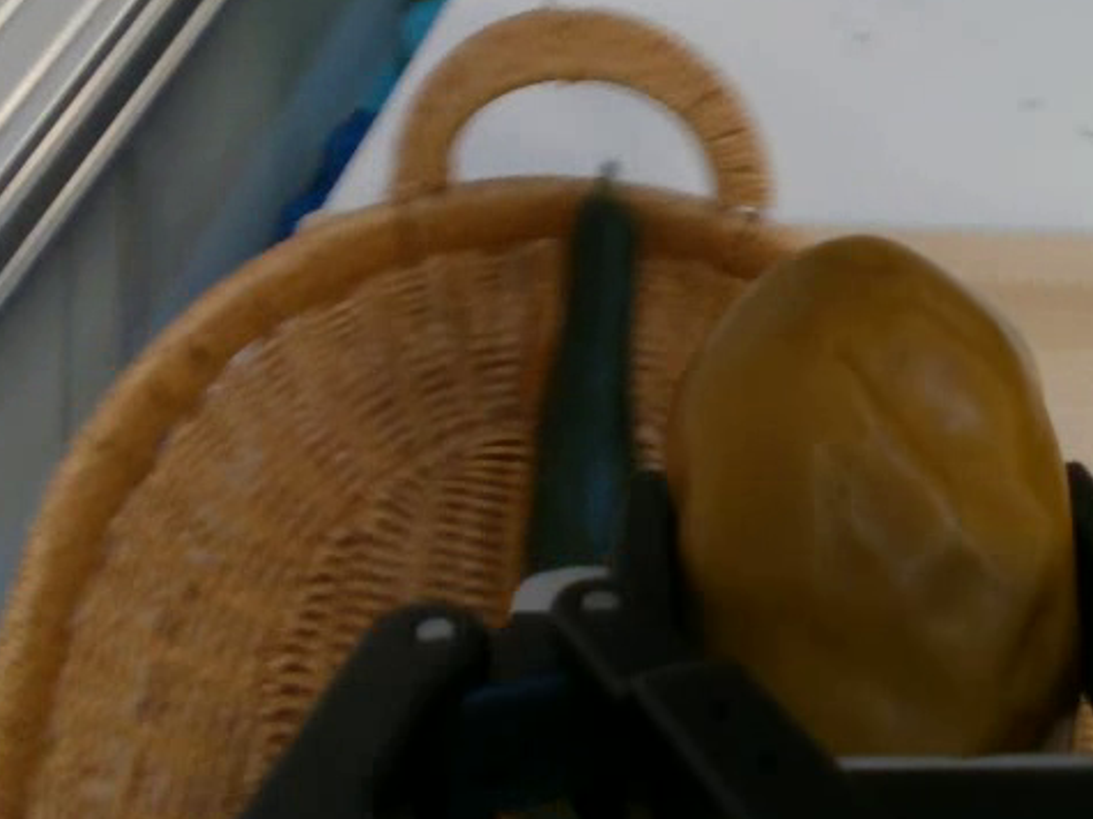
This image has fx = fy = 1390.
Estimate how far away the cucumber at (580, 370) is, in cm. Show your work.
Actual span ~ 2.2 cm
Endpoints: (552, 368), (632, 376)
Span in the image = sqrt((632 - 552)**2 + (376 - 368)**2) = 80 px
Depth = focal length * actual span / span in the image = 1390 * 2.2 / 80 = 38.2 cm
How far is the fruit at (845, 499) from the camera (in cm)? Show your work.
Actual span ~ 4.3 cm
Endpoints: (679, 510), (1067, 486)
Span in the image = sqrt((1067 - 679)**2 + (510 - 486)**2) = 389 px
Depth = focal length * actual span / span in the image = 1390 * 4.3 / 389 = 15.4 cm
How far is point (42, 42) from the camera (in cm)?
60.4
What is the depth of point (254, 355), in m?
0.399
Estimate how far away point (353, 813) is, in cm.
10.4
